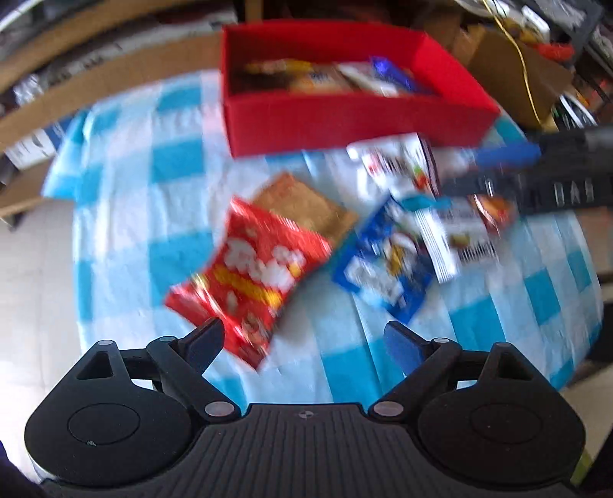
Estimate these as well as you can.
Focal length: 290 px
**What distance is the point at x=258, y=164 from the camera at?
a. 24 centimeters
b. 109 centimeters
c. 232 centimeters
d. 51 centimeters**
a. 24 centimeters

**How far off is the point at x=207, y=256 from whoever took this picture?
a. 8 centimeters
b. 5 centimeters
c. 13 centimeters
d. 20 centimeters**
d. 20 centimeters

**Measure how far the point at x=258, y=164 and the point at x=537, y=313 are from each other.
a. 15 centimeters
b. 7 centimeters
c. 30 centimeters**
c. 30 centimeters

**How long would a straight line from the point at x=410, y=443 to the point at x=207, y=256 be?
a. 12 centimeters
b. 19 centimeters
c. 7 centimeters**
b. 19 centimeters

